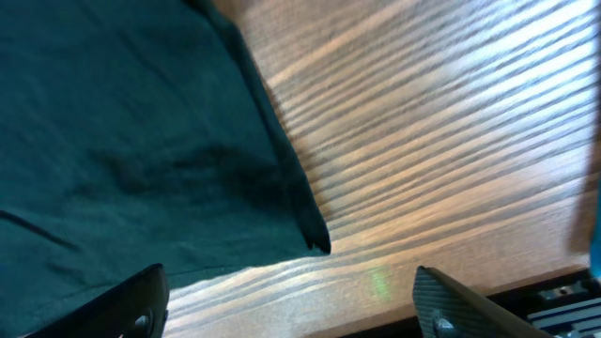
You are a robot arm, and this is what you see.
The spot at 118,77 sits 122 millimeters from the camera.
The Euclidean distance from the spot at 118,77 to the spot at 549,48 measures 171 millimeters.
From the spot at 131,246 to the spot at 367,281 it is 159 millimeters.
In camera coordinates, the spot at 367,281 has a depth of 217 millimeters.
